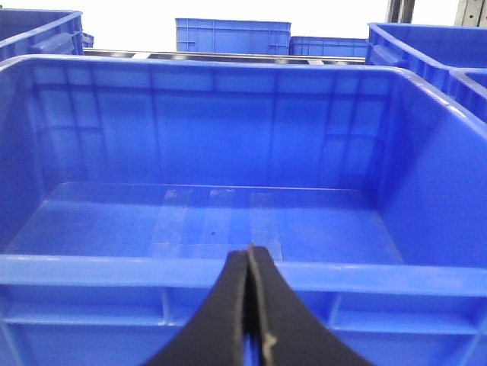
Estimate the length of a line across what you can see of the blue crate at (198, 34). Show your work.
Actual size ~ 33.8 cm
Opposite edges: (177, 34), (289, 39)
Apparent size = sqrt((289 - 177)**2 + (39 - 34)**2) = 112 px
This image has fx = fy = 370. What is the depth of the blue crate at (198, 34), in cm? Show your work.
Depth = focal length * actual size / apparent size = 370 * 33.8 / 112 = 111.7 cm
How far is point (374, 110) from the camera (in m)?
0.413
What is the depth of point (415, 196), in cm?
35.0
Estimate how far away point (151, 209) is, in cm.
41.9
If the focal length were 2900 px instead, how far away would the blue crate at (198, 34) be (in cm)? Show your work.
Depth = focal length * actual size / apparent size = 2900 * 33.8 / 112 = 875.2 cm
